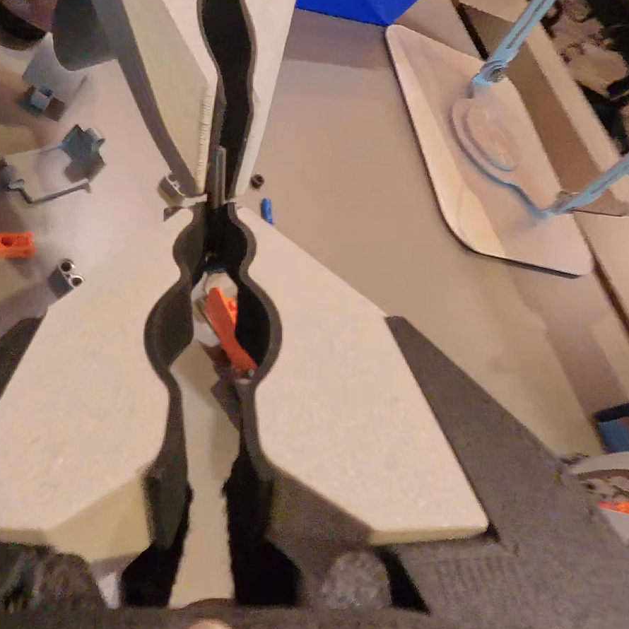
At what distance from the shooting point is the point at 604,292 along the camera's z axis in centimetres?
50.3

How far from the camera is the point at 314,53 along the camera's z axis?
0.406 meters

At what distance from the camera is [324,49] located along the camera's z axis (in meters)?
0.416

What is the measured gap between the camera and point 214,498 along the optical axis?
0.231 metres

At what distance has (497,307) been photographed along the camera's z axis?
40.7 cm

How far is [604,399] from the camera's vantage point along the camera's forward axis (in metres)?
0.434

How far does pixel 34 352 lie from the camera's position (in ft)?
0.266

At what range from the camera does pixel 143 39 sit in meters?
0.118
